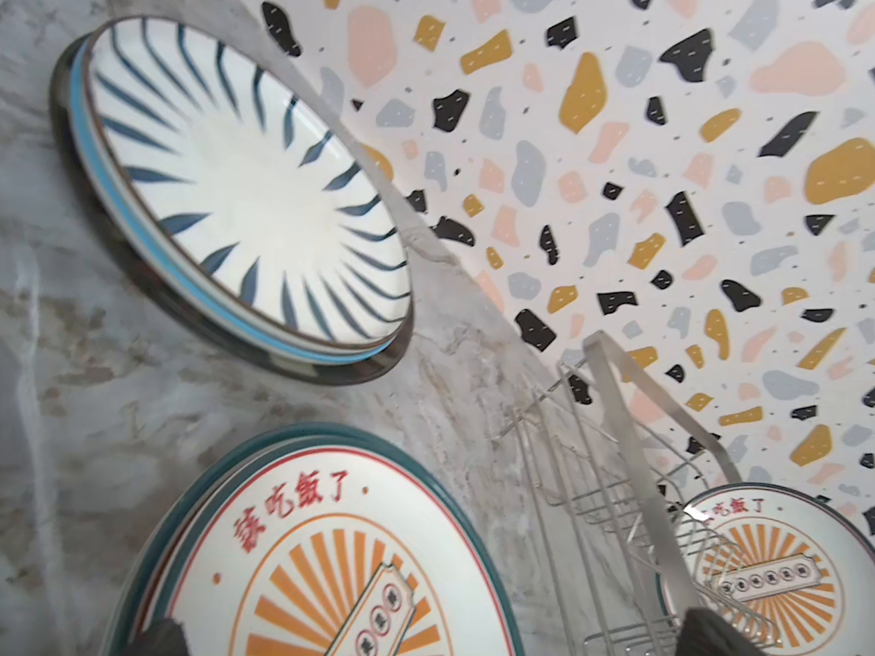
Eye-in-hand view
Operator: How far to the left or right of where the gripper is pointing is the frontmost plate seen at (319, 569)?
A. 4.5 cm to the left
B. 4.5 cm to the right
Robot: A.
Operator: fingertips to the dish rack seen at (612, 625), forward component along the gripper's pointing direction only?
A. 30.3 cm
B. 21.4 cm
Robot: B.
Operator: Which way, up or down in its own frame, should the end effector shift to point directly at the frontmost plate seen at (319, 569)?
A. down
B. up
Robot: A.
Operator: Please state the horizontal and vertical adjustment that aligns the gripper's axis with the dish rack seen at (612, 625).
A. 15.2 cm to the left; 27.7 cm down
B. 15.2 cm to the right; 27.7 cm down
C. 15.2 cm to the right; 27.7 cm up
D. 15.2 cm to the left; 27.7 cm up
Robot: B.
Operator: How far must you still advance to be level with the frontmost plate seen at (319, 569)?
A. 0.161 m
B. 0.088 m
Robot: B.
